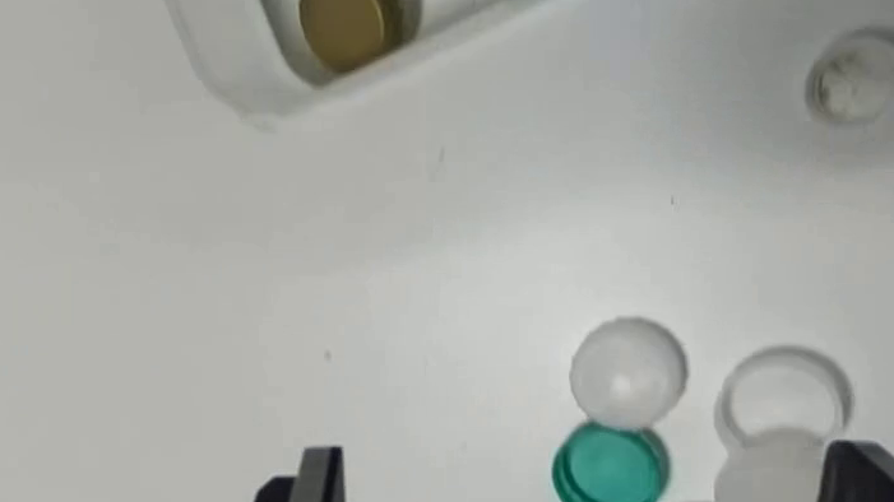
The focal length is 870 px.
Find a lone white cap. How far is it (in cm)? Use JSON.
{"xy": [861, 75], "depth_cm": 25.9}
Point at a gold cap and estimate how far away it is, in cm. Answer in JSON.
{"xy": [348, 14], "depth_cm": 29.7}
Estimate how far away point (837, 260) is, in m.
0.277
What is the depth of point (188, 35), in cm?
29.5
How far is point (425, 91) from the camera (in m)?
0.314
